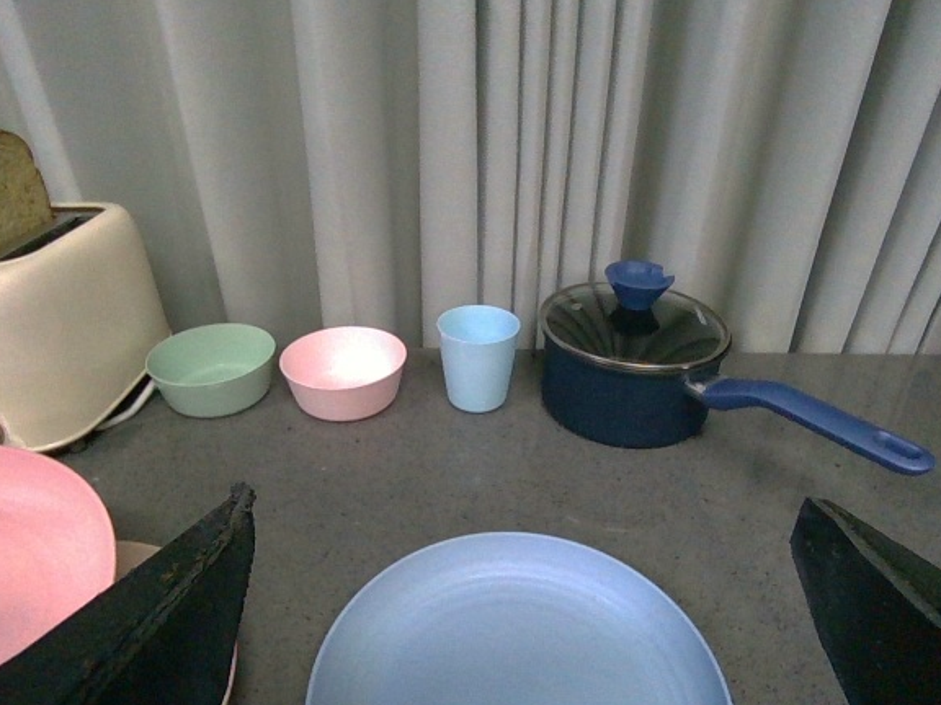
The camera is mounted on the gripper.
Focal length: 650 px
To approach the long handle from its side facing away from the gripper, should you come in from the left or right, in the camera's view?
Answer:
Right
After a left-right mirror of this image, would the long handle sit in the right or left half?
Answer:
Left
